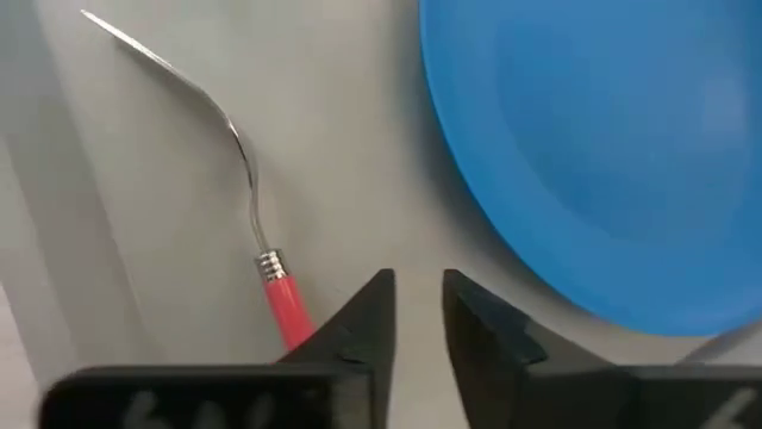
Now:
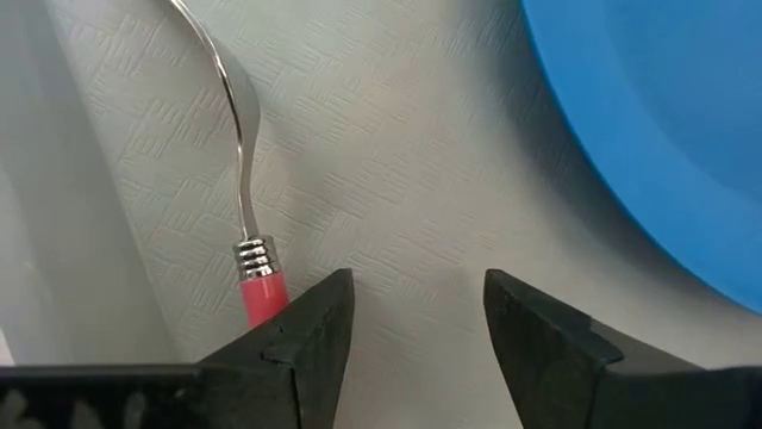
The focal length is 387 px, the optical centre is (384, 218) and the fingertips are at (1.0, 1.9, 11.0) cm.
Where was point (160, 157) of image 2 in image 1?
[181, 196]
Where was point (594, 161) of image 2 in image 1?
[477, 199]
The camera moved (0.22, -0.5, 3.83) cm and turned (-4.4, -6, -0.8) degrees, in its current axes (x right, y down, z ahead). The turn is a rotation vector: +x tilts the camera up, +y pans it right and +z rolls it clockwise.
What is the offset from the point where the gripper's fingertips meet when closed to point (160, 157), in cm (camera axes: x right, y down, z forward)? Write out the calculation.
Same point in image 1: (181, 196)
Lens distortion: small
Corrected for the turn = (181, 196) rotated by (4.4, 6, 0.8) degrees = (229, 165)
Shift in x = 229 - 160 = 69 px
Pixels from centre = 229 - 384 = -155 px
Depth = (focal length * move right - pixels from centre * move ahead) / shift = (387 * 0.22 - (-155) * 3.83) / 69 = (85.14 - (-593.65)) / 69 = 678.79 / 69 = 9.8 cm
Right of the camera = (x - centre x) * depth / focal length = (160 - 384) * 9.8 / 387 = -5.7 cm
Down from the camera = (y - centre y) * depth / focal length = (157 - 218) * 9.8 / 387 = -1.5 cm
From the fingertips = (right, down, depth) - fingertips = (-5.7, -1.5, 9.8) - (1.0, 1.9, 11.0) = (-6.7, -3.4, -1.2) cm
Between the fingers? no
